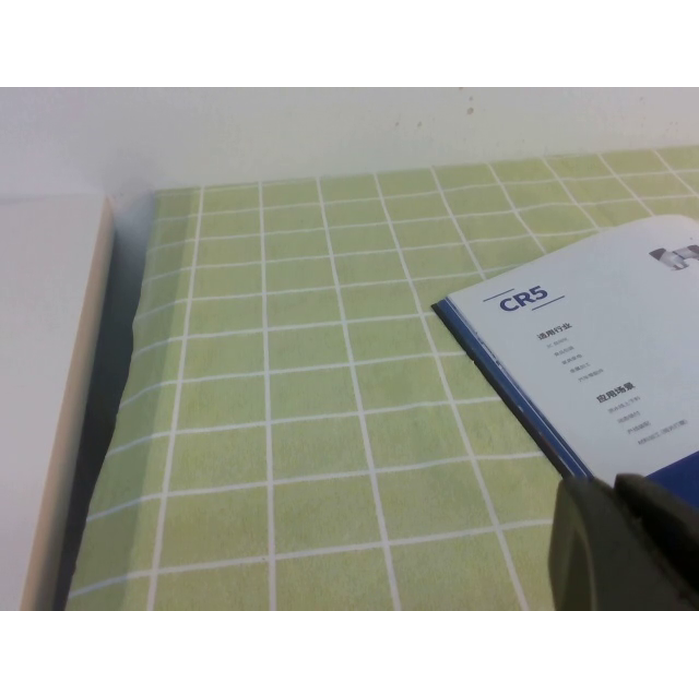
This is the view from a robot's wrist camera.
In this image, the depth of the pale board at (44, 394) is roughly 40.1 cm.
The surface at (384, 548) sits 30.0 cm from the camera.
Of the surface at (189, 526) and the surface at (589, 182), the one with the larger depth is the surface at (589, 182).
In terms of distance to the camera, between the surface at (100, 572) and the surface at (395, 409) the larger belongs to the surface at (395, 409).
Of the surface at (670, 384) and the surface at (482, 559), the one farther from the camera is the surface at (670, 384).
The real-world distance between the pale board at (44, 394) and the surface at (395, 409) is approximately 21.1 cm.
